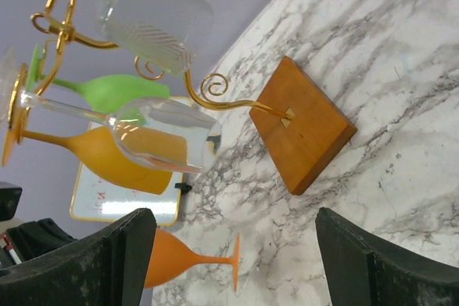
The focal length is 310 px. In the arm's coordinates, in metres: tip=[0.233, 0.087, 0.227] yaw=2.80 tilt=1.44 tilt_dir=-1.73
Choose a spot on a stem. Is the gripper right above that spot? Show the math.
Stem: pixel (29, 100)
Where the gripper would land: (450, 261)
Error right in the picture ≈ -0.122 m
Error up in the picture ≈ 0.110 m
Picture right, in the arm's axes = (cos(yaw), sin(yaw)) = (cos(2.80), sin(2.80)) = (-0.942, 0.335)
Picture up, in the arm's axes = (-sin(yaw), cos(yaw)) = (-0.335, -0.942)
Move = error right × picture right + error up × picture up = -0.122 × (-0.942, 0.335) + 0.110 × (-0.335, -0.942) = (0.078, -0.144) m
Target = tip + move = (0.233, 0.087) + (0.078, -0.144) = (0.311, -0.057) m
Length of the move = √(0.078² + (-0.144)²) = 0.164 m
Lined up (within 0.02 m)? 0.164 ≥ 0.02, so no
